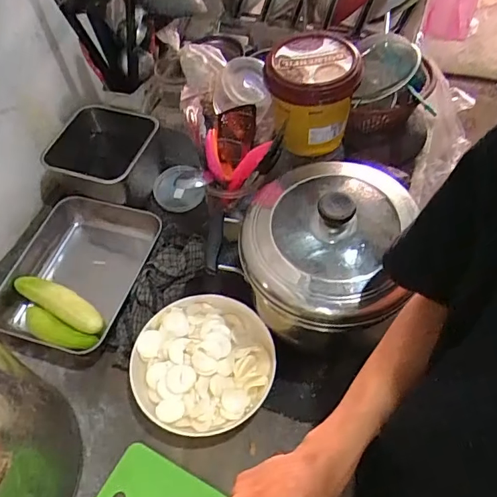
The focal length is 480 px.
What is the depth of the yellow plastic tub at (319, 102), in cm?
67.1
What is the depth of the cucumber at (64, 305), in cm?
70.5
